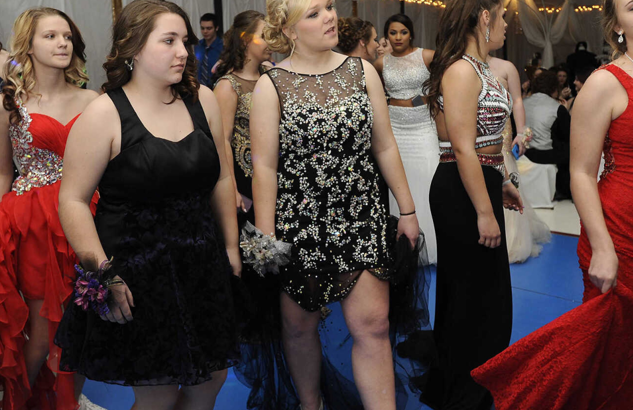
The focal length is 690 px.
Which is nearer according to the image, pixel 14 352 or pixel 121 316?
pixel 121 316

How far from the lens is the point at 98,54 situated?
24.5 feet

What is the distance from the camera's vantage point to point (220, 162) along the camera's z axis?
7.01 feet

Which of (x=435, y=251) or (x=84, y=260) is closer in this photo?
(x=84, y=260)

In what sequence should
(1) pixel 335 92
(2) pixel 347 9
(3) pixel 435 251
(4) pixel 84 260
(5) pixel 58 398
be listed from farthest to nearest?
(2) pixel 347 9 > (3) pixel 435 251 > (5) pixel 58 398 > (1) pixel 335 92 > (4) pixel 84 260

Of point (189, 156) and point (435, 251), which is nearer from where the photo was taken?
point (189, 156)

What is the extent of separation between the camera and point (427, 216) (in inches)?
198

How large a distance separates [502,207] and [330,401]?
1008mm

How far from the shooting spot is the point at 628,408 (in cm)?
202

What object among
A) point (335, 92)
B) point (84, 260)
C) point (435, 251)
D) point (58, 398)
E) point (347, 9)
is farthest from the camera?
point (347, 9)

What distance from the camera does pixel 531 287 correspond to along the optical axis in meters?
4.40

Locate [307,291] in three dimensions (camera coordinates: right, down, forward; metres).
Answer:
(-0.03, 0.29, 2.32)

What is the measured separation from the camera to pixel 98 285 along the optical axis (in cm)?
182

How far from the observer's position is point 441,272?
2.82m

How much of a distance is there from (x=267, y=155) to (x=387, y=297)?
63 cm

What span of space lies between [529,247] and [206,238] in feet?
11.8

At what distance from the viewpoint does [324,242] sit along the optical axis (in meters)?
2.29

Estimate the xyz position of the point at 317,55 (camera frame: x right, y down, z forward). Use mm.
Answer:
(4, -495, 2269)

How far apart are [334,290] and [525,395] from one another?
27.1 inches

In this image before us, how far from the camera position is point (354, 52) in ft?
15.1

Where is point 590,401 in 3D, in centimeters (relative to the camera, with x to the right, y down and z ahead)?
(81, 58, 202)

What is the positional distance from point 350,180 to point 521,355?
761 millimetres

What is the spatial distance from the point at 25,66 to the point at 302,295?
1.39 metres
